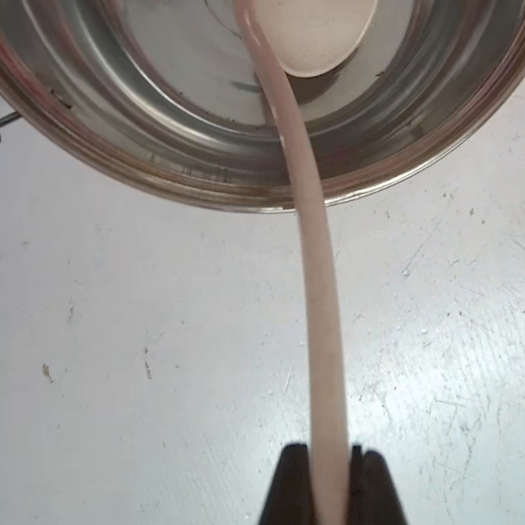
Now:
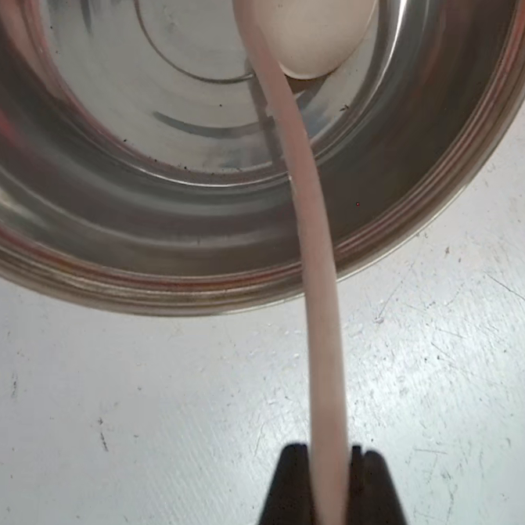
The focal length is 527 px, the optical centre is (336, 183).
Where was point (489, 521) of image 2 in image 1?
[505, 477]
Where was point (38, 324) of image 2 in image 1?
[95, 255]
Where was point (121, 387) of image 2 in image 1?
[166, 319]
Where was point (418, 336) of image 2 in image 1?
[441, 291]
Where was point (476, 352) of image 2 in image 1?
[496, 311]
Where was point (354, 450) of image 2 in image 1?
on the gripper
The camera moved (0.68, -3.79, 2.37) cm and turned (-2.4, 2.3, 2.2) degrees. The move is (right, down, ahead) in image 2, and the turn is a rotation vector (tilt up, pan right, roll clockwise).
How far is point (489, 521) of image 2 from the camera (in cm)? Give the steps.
In image 1: (505, 477)
Lens distortion: small, but non-square pixels can throw off triangulation
Estimated depth ≈ 33.0 cm
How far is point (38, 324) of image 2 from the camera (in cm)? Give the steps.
In image 1: (95, 255)
Lens distortion: small, but non-square pixels can throw off triangulation
Estimated depth ≈ 28.1 cm
